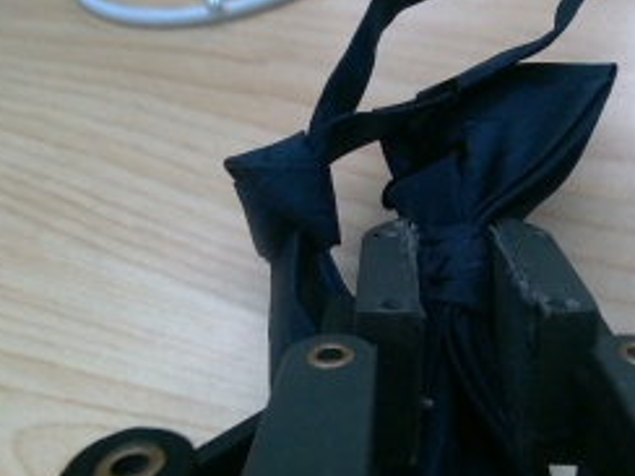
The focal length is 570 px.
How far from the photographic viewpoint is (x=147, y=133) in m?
0.189

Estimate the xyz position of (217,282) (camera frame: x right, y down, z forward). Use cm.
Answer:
(-2.4, 1.1, 14.8)

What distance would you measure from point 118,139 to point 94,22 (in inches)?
2.94

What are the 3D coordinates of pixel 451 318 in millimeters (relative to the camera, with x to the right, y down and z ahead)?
(22, 13, 91)

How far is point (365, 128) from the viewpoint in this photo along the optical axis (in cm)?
12.0

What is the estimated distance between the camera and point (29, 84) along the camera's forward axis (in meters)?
0.219

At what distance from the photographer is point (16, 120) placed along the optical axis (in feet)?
0.679

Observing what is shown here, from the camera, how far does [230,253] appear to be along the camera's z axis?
15.2 centimetres

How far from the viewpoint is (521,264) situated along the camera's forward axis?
0.271 feet

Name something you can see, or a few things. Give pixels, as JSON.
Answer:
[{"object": "dark navy bow tie", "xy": [469, 149]}]

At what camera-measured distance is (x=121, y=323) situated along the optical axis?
14.8 centimetres

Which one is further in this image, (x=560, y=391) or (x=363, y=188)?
(x=363, y=188)

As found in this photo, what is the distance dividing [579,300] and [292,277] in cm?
5.5

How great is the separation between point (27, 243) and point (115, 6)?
109 millimetres

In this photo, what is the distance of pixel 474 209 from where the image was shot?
0.107 metres

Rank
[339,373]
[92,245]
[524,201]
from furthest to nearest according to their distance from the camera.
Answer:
[92,245], [524,201], [339,373]

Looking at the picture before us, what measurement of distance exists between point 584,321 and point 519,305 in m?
0.010

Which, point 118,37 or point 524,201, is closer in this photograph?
point 524,201
